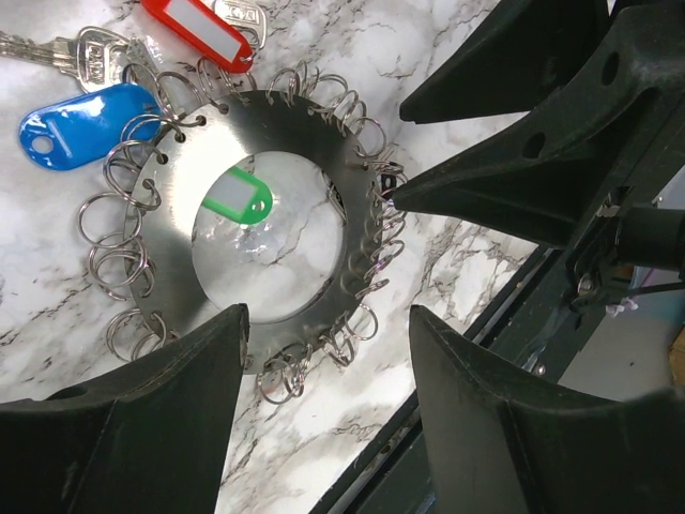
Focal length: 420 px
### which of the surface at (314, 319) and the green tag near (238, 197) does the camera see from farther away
the surface at (314, 319)

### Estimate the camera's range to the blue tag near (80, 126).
153 millimeters

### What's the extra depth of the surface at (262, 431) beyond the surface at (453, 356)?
133 millimeters

